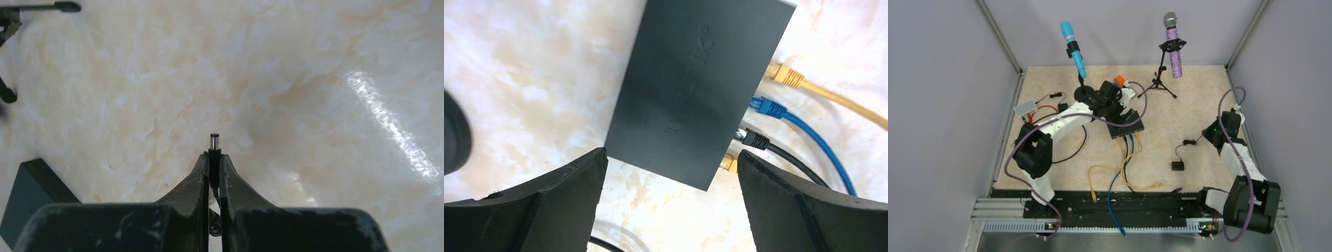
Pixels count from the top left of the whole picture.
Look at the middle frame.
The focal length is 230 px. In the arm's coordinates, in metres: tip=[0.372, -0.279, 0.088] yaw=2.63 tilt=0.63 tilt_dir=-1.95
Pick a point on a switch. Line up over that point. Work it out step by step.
Switch: at (696, 89)
Where the gripper would land: (674, 137)
Error right in the picture ≈ 0.016 m
Error up in the picture ≈ 0.040 m
Picture right, in the arm's axes = (cos(yaw), sin(yaw)) = (cos(2.63), sin(2.63)) = (-0.872, 0.490)
Picture up, in the arm's axes = (-sin(yaw), cos(yaw)) = (-0.490, -0.872)
Move = error right * picture right + error up * picture up = 0.016 * (-0.872, 0.490) + 0.040 * (-0.490, -0.872) = (-0.034, -0.027) m
Goal = tip + move = (0.372, -0.279) + (-0.034, -0.027) = (0.338, -0.306) m
Length of the move = sqrt((-0.034)^2 + (-0.027)^2) = 0.043 m
Already lined up (within 0.02 m)? 0.043 >= 0.02, so no
